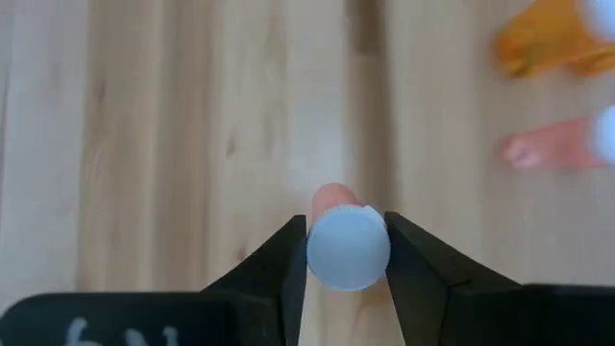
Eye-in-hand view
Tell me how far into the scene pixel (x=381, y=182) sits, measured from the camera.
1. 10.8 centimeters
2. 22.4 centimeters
2. 22.4 centimeters
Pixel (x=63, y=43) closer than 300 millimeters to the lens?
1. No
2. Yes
2. Yes
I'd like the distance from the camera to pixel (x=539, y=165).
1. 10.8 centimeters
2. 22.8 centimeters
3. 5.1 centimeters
2. 22.8 centimeters
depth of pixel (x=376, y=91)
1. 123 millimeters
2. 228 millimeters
2. 228 millimeters
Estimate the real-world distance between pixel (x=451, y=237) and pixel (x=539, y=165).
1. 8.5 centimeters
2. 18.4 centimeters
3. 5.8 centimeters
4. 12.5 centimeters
1. 8.5 centimeters
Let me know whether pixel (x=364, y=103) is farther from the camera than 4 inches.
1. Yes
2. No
1. Yes
